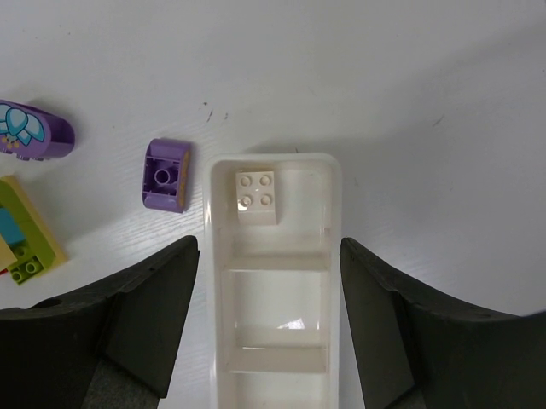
Rotate this picture by 180°. Which side is the purple brick at pixel <167, 155> on relative to the lime green lego at pixel <38, 253>, left or right? Answer: Left.
If the image is turned a quarter turn counterclockwise, does the lime green lego at pixel <38, 253> end up lower or higher than the purple brick at pixel <167, 155>? Answer: Lower.
